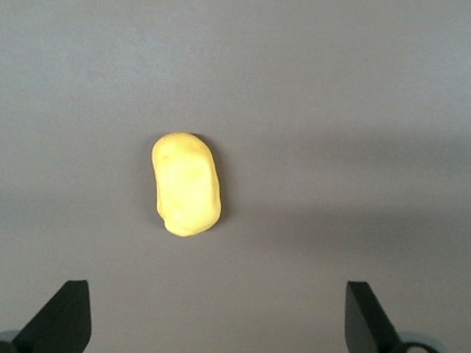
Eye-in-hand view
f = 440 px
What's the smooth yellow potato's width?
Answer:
5.2 cm
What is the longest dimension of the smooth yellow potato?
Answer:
8.9 cm
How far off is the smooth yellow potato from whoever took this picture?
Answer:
36.5 cm
